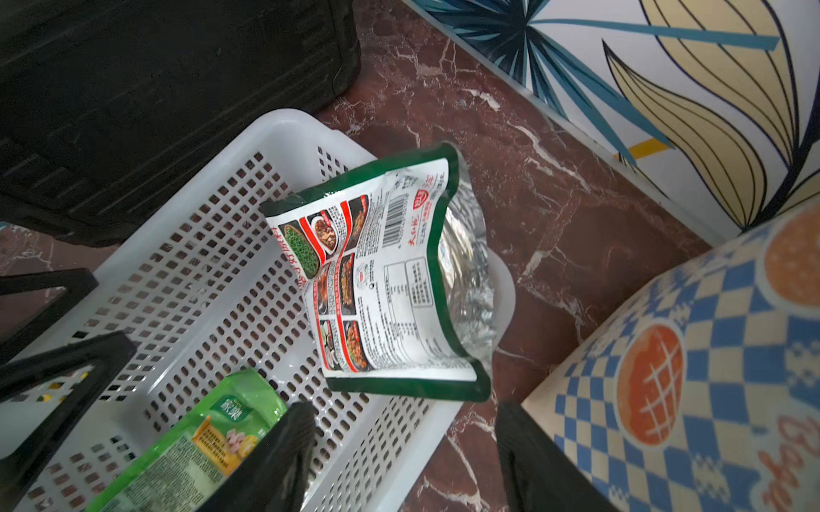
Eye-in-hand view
Prompt: In the frame, is the bag at pixel (710, 353) to the right or to the left of the light green packet at pixel (209, 439)?
Response: right

Prompt: To get the light green packet at pixel (209, 439) onto the bag at pixel (710, 353), is the required image direction down or up?
Response: up

Prompt: The light green packet at pixel (209, 439) is fixed in place. Closer to the camera or farther from it: which way does the bag at pixel (710, 353) have to go to reach it?
Response: farther

